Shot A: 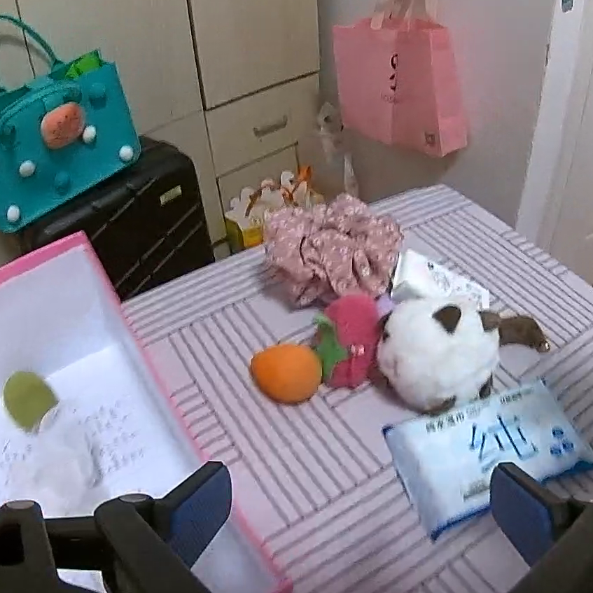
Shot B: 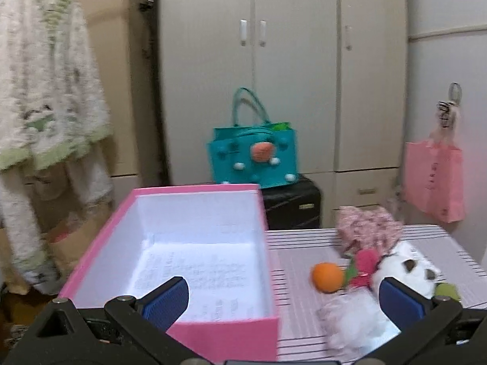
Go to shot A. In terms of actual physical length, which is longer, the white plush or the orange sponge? The white plush.
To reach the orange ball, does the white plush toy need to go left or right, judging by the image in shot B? Left.
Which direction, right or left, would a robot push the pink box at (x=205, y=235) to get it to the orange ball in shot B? Right.
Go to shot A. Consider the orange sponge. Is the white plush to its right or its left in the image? Right.
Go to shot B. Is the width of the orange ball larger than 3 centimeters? Yes.
